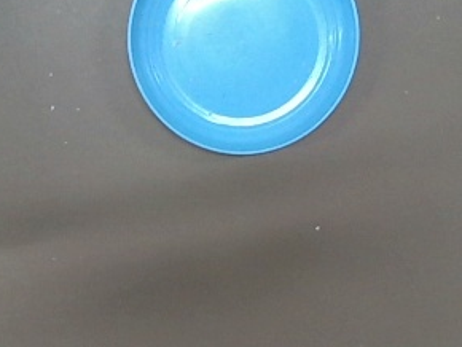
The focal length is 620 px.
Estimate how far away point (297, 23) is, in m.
0.541
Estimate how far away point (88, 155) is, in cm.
57.1
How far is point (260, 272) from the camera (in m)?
0.594
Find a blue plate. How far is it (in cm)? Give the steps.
Pixel: (242, 26)
Edges: (129, 37), (359, 37)
Span in pixels = 359 - 129 = 230 px
Actual span ~ 19.8 cm
Depth = focal length * actual span / span in pixels = 620 * 19.8 / 230 = 53.4 cm
